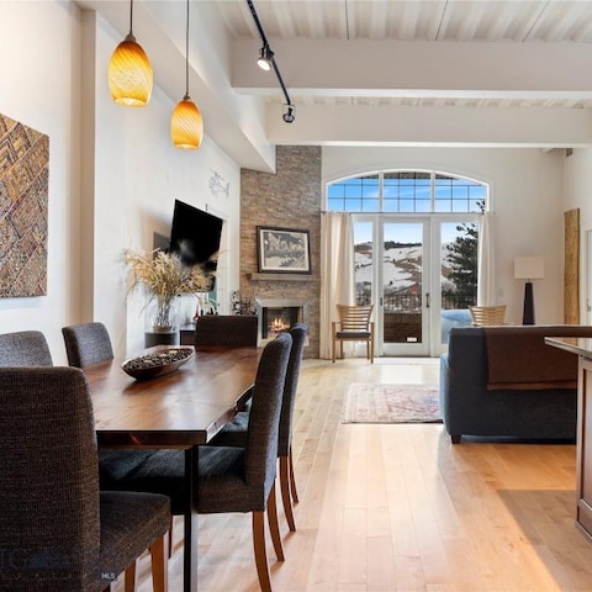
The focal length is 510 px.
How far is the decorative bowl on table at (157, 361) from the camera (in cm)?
214.3
